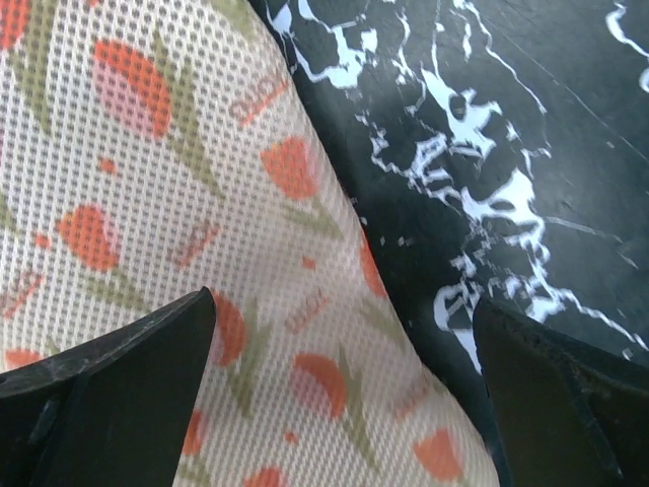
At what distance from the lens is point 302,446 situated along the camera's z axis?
174 millimetres

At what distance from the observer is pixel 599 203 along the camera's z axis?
16.4 centimetres

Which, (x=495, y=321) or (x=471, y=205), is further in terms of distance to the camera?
(x=471, y=205)

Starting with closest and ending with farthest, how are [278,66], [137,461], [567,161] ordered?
1. [137,461]
2. [278,66]
3. [567,161]

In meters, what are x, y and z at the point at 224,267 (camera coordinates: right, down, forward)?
(-0.035, 0.008, 0.155)

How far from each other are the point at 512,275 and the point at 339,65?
11.0cm

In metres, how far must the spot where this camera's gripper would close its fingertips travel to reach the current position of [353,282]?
0.013

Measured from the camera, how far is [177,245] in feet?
0.499

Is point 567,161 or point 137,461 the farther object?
point 567,161

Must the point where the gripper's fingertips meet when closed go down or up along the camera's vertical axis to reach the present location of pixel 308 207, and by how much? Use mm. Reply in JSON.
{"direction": "up", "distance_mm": 32}

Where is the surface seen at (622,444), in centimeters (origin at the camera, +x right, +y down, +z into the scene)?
(4.5, 3.0, 6.3)

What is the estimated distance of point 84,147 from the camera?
0.144 metres

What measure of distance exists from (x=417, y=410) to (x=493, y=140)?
105 millimetres

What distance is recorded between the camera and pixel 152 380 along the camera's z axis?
0.104m

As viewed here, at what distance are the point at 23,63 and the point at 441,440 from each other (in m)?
0.185

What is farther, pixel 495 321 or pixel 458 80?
pixel 458 80

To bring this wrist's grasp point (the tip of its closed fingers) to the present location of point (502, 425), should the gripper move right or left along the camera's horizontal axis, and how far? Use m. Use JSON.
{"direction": "right", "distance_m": 0.042}

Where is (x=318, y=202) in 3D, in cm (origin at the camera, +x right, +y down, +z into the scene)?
(-0.2, -1.4, 15.1)

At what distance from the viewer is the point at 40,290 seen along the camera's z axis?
157mm

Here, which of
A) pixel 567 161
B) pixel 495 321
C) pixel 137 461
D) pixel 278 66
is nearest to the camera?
pixel 137 461

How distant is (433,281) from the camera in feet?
0.612

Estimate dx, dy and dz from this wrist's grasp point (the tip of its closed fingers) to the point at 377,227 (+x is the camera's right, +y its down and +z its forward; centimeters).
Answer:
(1.7, -2.7, 3.5)

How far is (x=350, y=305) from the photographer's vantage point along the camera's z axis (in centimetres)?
16.1

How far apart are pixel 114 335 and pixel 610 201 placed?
0.174m

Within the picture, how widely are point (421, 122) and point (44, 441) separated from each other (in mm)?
149

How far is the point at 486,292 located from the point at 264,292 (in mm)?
94

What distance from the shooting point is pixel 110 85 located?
0.449 ft
